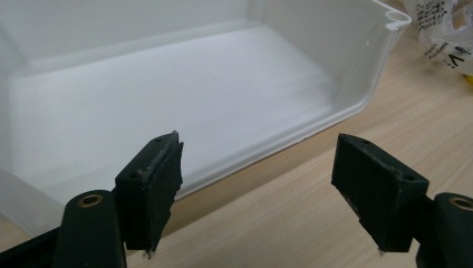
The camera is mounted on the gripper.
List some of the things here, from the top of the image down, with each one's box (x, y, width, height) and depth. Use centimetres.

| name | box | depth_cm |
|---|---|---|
| white plastic bin | [0, 0, 411, 234] | 22.2 |
| clear plastic bag | [404, 0, 69, 76] | 24.0 |

